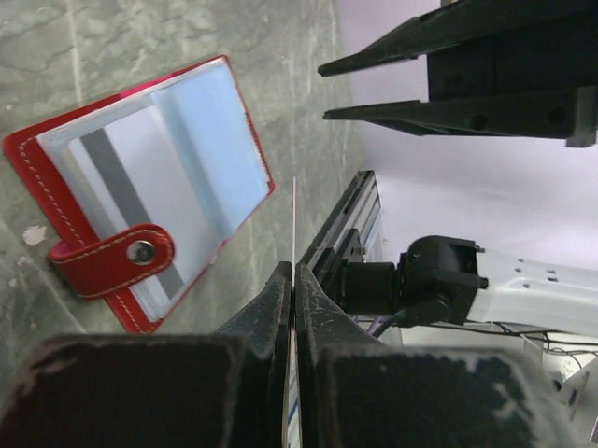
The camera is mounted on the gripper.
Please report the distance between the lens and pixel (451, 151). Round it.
Approximately 23 inches

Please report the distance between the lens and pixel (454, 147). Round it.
Approximately 23 inches

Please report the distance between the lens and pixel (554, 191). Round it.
Approximately 22 inches

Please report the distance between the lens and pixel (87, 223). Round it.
Approximately 6 inches

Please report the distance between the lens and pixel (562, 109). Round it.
Approximately 6 inches

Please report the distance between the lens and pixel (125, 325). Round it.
Approximately 7 inches

